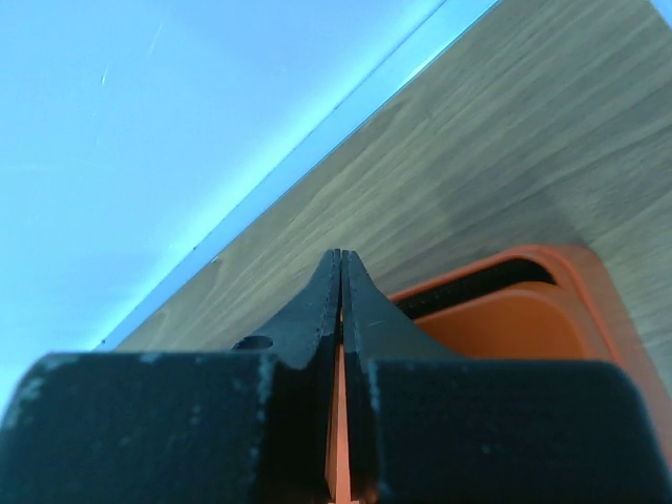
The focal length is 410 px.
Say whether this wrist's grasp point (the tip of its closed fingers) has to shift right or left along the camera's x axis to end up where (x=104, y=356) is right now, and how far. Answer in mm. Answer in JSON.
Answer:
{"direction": "left", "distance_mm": 20}

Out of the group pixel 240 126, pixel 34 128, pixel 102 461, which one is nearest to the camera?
pixel 102 461

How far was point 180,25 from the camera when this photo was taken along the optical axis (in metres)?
0.18

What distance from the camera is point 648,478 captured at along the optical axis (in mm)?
29

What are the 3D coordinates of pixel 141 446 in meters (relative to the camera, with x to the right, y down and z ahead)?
(-0.015, 0.015, 0.031)

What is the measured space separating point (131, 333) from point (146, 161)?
25.9cm

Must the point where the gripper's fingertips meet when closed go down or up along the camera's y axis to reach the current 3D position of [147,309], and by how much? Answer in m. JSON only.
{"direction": "down", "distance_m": 0.038}

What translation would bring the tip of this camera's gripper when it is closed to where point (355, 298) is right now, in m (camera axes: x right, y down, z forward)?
(0.005, -0.005, -0.040)

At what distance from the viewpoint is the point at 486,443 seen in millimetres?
31

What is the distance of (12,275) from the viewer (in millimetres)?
299

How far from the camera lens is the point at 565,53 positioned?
170 millimetres

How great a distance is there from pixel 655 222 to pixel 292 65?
0.18 metres

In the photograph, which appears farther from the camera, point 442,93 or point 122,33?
point 442,93

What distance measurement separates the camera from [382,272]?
0.23m

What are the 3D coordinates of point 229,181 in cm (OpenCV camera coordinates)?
(-7.9, -5.2, 29.1)

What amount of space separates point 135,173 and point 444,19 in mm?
198

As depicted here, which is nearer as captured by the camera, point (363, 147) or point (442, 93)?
point (442, 93)

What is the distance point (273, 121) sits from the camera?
253 millimetres

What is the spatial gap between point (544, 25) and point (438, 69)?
4.9 centimetres

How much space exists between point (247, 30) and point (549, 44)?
136 millimetres

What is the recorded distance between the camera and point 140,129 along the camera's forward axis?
0.731ft

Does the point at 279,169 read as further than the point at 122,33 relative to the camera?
Yes

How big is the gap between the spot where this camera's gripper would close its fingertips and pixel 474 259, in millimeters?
80

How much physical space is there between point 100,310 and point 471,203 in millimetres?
373

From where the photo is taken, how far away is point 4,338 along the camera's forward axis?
385mm

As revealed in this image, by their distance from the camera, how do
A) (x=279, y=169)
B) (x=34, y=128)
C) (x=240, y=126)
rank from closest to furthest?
(x=34, y=128)
(x=240, y=126)
(x=279, y=169)

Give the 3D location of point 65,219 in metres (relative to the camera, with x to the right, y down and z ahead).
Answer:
(-0.181, -0.022, 0.266)
